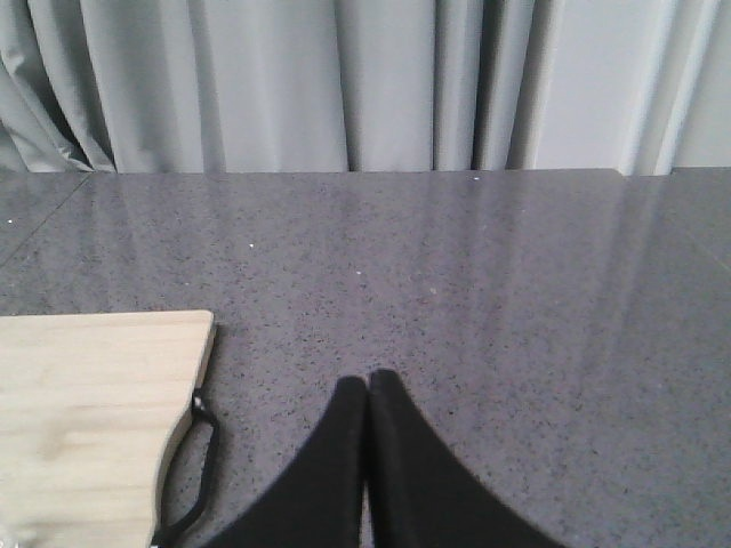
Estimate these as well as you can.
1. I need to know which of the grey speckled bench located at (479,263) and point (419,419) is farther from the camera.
the grey speckled bench located at (479,263)
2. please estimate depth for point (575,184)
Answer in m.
approximately 0.691 metres
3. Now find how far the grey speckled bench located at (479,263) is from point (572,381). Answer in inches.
approximately 6.5 inches
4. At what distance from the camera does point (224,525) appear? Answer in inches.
approximately 11.7 inches
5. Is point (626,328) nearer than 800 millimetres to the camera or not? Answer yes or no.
yes
